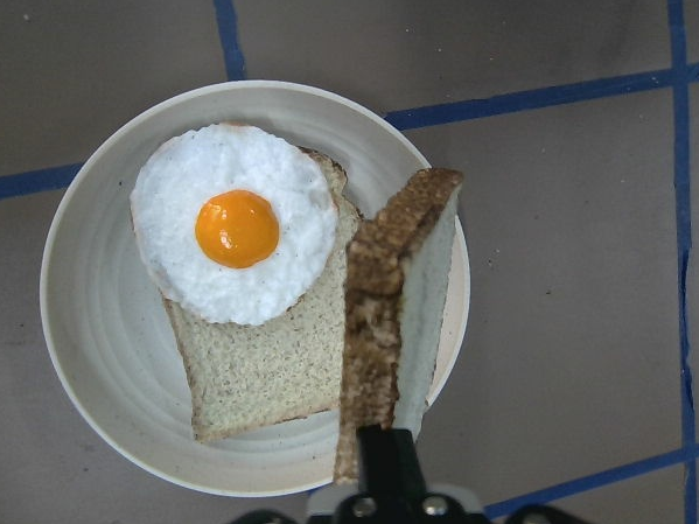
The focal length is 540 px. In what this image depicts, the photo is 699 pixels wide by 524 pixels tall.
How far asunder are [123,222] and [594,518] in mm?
333

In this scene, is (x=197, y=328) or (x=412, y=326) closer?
(x=412, y=326)

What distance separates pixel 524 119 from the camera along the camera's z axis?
0.962 ft

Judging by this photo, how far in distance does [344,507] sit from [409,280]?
5.9 centimetres

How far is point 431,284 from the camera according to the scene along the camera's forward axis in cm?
16.6

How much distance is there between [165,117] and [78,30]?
6.0 cm

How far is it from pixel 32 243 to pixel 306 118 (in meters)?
0.141

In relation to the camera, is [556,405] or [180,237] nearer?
[180,237]

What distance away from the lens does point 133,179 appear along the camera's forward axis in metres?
0.242

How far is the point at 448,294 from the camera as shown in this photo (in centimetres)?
27.6

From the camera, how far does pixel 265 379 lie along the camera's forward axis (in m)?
0.267

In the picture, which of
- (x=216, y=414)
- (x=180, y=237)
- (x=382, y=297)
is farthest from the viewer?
(x=216, y=414)

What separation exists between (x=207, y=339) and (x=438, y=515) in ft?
0.565

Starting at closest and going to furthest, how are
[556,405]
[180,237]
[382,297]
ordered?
[382,297], [180,237], [556,405]

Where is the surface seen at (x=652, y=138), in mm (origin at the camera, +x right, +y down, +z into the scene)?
(173, -70, 311)

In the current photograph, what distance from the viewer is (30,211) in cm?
25.0

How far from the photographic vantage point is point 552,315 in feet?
1.038

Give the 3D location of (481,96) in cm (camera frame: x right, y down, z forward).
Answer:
(6.9, -8.7, 28.6)

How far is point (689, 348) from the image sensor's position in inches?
13.40

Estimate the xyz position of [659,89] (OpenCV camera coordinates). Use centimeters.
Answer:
(17.5, -9.7, 30.7)

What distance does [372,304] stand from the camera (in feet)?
0.472

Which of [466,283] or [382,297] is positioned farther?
[466,283]

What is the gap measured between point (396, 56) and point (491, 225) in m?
0.103
